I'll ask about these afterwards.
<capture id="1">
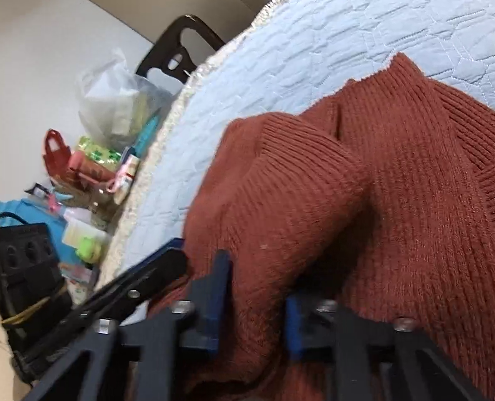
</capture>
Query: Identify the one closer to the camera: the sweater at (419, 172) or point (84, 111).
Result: sweater at (419, 172)
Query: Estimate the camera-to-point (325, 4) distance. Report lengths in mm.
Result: 277
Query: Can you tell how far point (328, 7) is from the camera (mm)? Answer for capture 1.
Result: 263
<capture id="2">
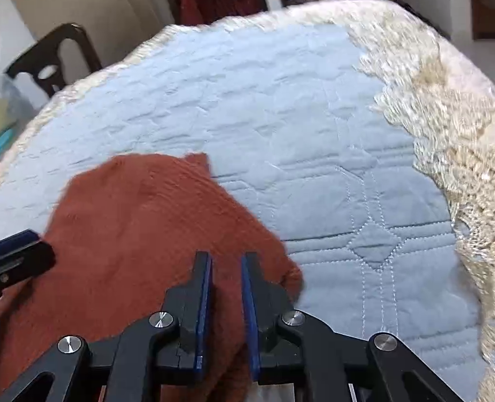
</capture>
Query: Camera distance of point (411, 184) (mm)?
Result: 157
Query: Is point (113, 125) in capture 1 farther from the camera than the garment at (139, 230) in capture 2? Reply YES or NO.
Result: YES.
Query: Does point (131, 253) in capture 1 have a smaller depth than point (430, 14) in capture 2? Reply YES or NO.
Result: YES.
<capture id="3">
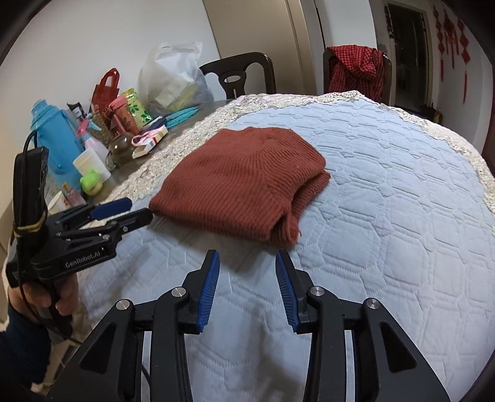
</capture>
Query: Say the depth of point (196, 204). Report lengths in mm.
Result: 185
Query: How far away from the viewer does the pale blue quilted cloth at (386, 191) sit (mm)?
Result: 185
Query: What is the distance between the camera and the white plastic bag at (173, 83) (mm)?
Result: 638
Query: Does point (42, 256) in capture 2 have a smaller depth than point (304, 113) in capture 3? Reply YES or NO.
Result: YES.
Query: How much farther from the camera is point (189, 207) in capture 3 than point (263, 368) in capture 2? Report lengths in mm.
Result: 121
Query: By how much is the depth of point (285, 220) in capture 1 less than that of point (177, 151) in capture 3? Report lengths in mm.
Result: 286
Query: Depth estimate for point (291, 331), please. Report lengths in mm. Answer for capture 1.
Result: 73
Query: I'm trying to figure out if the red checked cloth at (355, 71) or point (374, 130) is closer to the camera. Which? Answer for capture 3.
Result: point (374, 130)
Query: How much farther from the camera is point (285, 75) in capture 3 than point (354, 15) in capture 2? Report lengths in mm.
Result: 533
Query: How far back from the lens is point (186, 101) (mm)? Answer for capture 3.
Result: 705
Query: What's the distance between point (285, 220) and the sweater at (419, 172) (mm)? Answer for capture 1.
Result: 65
